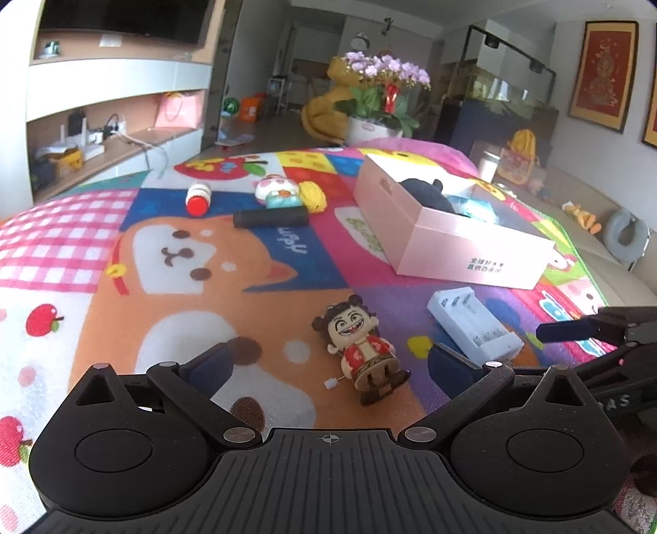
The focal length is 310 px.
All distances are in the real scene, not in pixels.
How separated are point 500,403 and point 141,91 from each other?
1757 mm

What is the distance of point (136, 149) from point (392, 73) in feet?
4.227

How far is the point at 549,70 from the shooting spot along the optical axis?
1.798 m

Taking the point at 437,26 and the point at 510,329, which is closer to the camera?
the point at 510,329

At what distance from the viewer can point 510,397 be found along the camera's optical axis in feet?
0.260

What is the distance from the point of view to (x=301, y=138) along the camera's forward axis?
314.8 cm

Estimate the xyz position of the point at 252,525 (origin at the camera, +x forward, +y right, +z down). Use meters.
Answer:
(0.035, -0.012, 0.041)

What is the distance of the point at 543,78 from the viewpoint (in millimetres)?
1949

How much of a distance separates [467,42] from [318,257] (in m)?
2.664

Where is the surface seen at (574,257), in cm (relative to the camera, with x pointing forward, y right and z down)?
(49.0, 50.9, -2.8)

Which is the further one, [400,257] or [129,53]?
[129,53]

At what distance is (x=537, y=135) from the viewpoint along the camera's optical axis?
1.961 meters

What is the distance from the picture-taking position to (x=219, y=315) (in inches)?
7.27

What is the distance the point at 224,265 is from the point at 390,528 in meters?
0.218

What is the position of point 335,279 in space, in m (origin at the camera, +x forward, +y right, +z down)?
(0.246, 0.005, 0.007)

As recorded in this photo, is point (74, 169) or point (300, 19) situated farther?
point (300, 19)

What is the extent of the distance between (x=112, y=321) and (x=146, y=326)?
25 millimetres

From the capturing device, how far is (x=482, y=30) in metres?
1.693

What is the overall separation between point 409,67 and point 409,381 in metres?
1.289

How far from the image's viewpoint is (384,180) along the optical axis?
12.31 inches

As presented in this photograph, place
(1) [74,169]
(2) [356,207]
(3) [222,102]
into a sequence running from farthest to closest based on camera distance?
(3) [222,102] → (1) [74,169] → (2) [356,207]

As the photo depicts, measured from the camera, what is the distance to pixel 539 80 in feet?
6.652

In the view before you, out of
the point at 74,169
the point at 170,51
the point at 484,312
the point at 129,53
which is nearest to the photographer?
the point at 484,312
